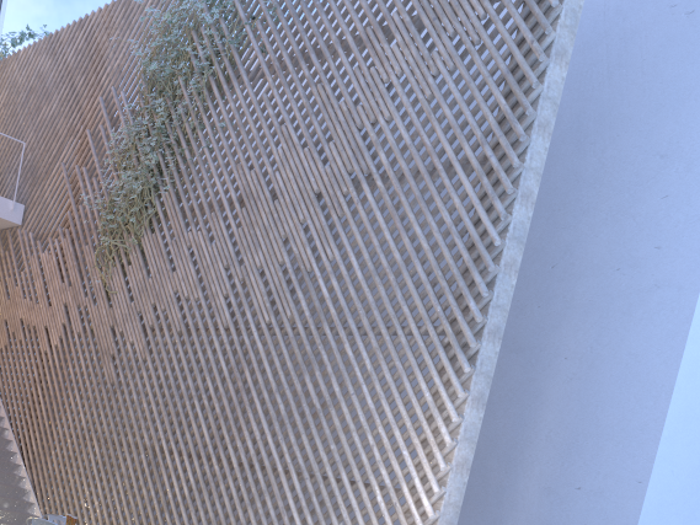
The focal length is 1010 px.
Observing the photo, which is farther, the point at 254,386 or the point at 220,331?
the point at 220,331

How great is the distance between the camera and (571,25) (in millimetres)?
5238

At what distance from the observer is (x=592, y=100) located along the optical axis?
626 cm

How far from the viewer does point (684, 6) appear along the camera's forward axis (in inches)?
234

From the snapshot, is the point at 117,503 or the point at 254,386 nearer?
the point at 254,386

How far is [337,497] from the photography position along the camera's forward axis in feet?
16.7

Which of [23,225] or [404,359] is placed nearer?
[404,359]

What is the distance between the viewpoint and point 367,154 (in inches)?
228

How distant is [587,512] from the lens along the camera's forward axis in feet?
16.9

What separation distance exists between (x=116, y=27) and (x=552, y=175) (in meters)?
4.01

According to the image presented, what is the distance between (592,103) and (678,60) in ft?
1.79

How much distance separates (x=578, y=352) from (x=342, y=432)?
1356 millimetres

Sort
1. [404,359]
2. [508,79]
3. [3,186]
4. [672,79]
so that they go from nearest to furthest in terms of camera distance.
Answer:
[508,79], [672,79], [404,359], [3,186]

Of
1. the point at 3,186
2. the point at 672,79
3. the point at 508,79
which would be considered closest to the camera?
the point at 508,79

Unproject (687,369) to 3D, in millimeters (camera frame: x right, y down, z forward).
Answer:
(1618, 495, 5078)

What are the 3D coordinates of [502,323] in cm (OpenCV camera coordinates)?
(70, 28, 493)

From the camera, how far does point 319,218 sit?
5.94 meters

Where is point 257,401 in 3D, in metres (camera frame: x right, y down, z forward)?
(-0.52, 0.74, 5.86)

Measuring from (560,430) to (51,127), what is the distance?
18.4ft

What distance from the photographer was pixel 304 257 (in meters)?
5.93

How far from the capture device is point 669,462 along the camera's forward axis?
5.00m

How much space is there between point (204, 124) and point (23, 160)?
3.08 metres

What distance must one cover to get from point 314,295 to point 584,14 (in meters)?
2.22
